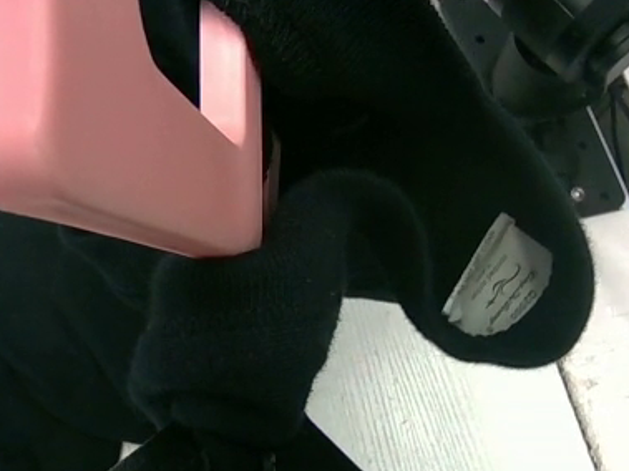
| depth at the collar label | 133 millimetres |
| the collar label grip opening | 16 millimetres |
